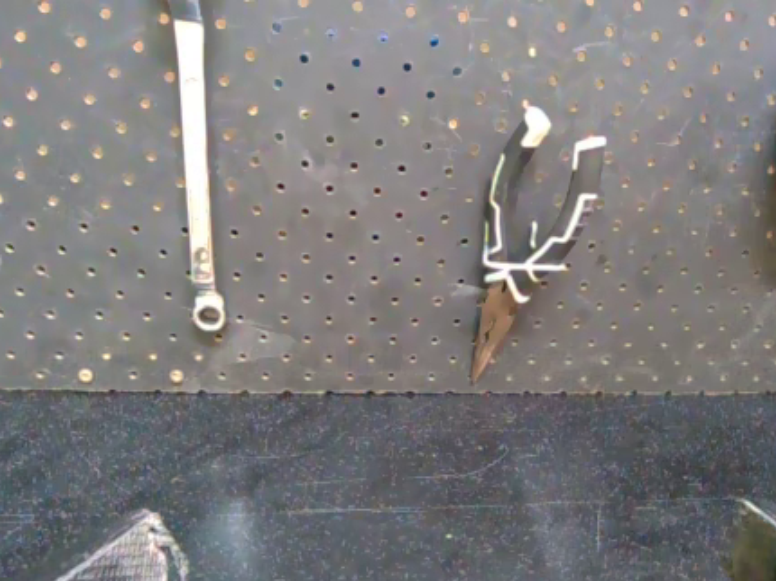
> How far left or right of the fingertips is the wrench? Round it. Use a full sentence.
The lateral offset of the wrench from the gripper fingertips is 15 cm to the left.
> Is the pegboard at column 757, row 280 within a radius of 10 cm around the gripper fingertips?
Nope.
> What is the projected distance from the fingertips to the wrench along the approach direction? Round it. Use a full sentence.
The forward offset of the wrench from the gripper's fingertips along the tool axis is 23 cm.
